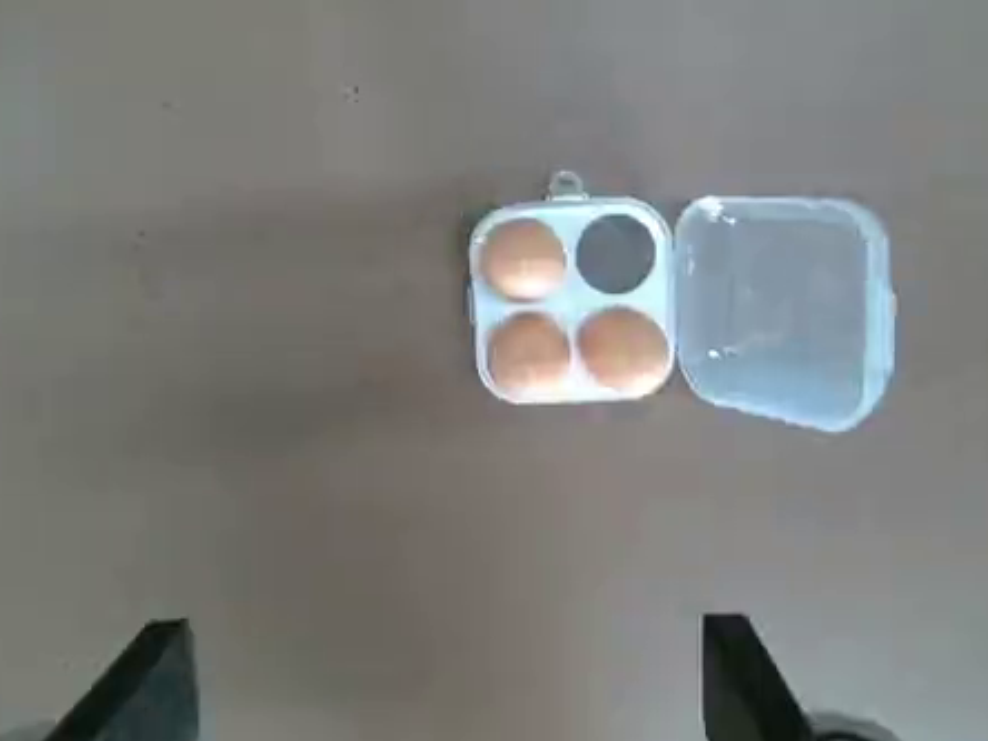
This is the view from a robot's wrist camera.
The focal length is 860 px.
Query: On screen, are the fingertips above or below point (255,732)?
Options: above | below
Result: above
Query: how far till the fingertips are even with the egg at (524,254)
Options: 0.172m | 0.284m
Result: 0.284m
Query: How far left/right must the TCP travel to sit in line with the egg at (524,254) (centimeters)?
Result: 1.8cm right
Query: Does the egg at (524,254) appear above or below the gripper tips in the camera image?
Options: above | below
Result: above
